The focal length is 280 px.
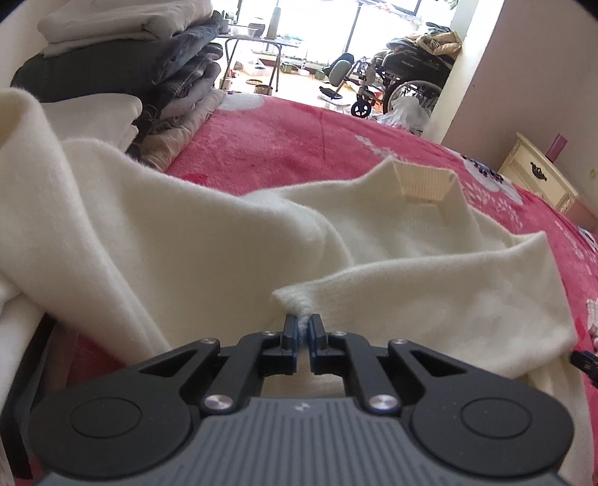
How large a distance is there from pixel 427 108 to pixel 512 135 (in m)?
0.586

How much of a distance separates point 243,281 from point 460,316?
0.173 m

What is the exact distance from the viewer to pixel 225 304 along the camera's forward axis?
16.0 centimetres

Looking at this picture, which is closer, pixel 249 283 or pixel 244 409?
pixel 244 409

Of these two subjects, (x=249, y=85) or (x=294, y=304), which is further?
(x=249, y=85)

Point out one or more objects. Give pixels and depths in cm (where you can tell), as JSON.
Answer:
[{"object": "pink bedspread", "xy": [284, 138], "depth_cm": 36.3}, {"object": "cream fuzzy sweater", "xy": [392, 239], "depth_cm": 26.9}, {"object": "wheelchair", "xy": [404, 79], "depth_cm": 150.0}, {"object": "cream nightstand", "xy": [538, 176]}]

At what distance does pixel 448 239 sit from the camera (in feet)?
0.957

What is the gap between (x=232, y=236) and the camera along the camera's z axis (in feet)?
0.540

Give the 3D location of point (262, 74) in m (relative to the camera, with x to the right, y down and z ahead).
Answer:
(-0.346, -1.638, 2.132)

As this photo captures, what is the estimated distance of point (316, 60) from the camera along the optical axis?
244.4 centimetres

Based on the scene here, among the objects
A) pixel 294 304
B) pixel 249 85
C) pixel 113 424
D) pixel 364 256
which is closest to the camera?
pixel 113 424

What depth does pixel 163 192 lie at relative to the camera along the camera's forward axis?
0.488ft

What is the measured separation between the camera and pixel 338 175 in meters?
0.331

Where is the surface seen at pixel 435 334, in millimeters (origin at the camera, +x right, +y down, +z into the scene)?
(101, 58, 187)

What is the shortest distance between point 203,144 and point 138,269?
0.226 meters

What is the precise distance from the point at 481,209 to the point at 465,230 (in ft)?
0.446

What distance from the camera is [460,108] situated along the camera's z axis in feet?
3.860

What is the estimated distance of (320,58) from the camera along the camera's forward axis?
243.4 centimetres
